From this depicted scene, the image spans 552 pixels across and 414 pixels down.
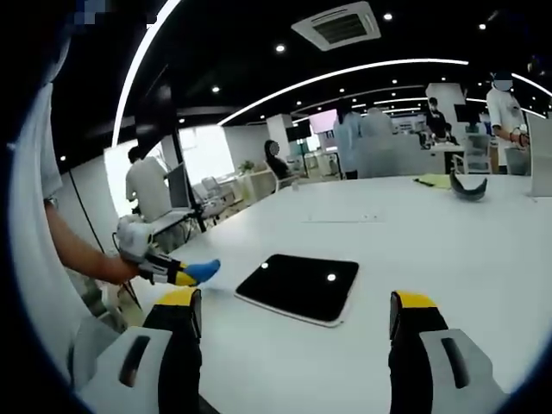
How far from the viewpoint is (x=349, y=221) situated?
0.555 meters

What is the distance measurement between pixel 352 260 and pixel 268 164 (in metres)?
2.299

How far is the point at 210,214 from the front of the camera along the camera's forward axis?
3.177 m

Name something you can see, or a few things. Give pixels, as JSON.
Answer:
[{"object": "mirror", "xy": [300, 286]}, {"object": "desk", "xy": [448, 250]}]

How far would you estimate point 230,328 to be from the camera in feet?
0.850

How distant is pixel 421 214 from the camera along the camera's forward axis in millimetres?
457

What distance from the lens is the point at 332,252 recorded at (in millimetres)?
419

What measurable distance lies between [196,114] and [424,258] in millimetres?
5268

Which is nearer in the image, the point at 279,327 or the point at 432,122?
the point at 279,327

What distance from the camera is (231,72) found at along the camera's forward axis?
9.150 feet

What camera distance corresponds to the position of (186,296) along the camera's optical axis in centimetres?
8.8

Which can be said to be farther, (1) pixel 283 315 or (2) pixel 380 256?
(2) pixel 380 256

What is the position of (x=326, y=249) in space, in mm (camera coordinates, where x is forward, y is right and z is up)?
(438, 95, -94)

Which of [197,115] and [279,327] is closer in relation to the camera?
[279,327]

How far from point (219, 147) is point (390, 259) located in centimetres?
586.3

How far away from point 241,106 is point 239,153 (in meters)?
1.604

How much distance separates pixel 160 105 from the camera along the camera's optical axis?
58.8 centimetres

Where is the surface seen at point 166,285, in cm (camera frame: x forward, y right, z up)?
(42.1, -36.3, -21.8)
